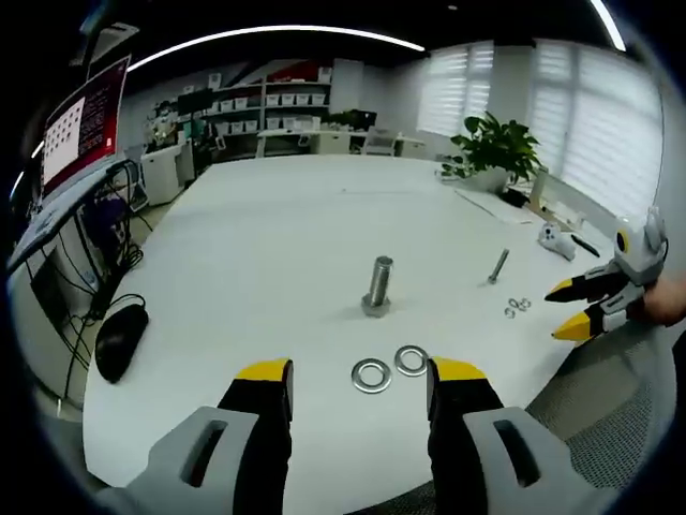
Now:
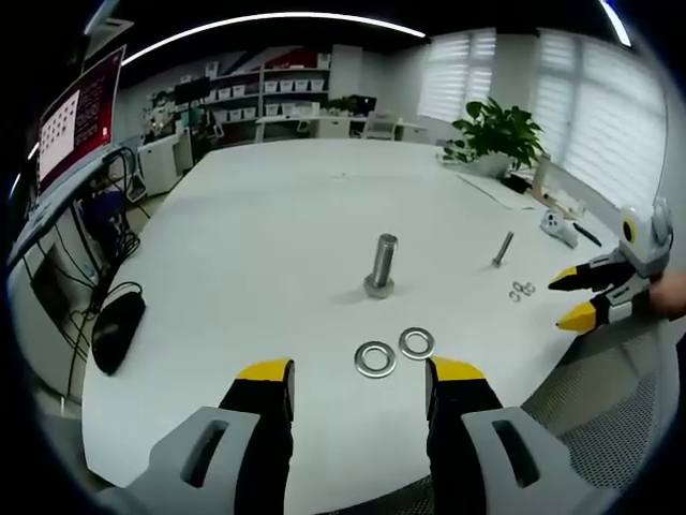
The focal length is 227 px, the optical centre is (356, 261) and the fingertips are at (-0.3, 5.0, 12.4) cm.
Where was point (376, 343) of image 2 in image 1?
[372, 360]
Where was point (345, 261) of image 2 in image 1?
[343, 280]
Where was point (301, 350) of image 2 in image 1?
[301, 364]
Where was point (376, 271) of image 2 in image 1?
[373, 292]
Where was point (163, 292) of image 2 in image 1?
[166, 303]
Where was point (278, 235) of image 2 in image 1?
[278, 252]
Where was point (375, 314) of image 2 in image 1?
[372, 332]
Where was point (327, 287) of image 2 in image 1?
[326, 304]
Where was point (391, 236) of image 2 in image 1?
[388, 258]
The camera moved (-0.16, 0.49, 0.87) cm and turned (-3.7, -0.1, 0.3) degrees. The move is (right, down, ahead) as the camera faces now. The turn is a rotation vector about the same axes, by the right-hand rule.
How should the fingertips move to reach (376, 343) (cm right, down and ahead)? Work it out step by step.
Same point in image 1: (372, 360)
Lens distortion: small
Without the rotation = (372, 360) rotated by (3.7, 0.1, -0.3) degrees = (372, 343)
Parallax in x = 372 - 376 = -4 px, too small to triangulate
Depth by eye ≈ 20.1 cm
Right of the camera ≈ 1.9 cm
Down from the camera ≈ 7.7 cm
Offset = (right, down, depth) - fingertips = (1.9, 7.7, 20.1) - (-0.3, 5.0, 12.4) = (2.2, 2.7, 7.7) cm
Between the fingers? no
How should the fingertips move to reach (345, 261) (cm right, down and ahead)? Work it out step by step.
Same point in image 1: (343, 280)
Lens distortion: small
Without the rotation = (343, 280) rotated by (3.7, 0.1, -0.3) degrees = (344, 265)
Parallax in y = 265 - 261 = 4 px, too small to triangulate
Depth by eye ≈ 28.9 cm
Right of the camera = (x - centre x) * depth / focal length = (345 - 356) * 28.9 / 227 = -1.4 cm
Down from the camera = (y - centre y) * depth / focal length = (261 - 261) * 28.9 / 227 = 0.0 cm
Offset = (right, down, depth) - fingertips = (-1.4, 0.0, 28.9) - (-0.3, 5.0, 12.4) = (-1.1, -5.0, 16.5) cm
Between the fingers? no
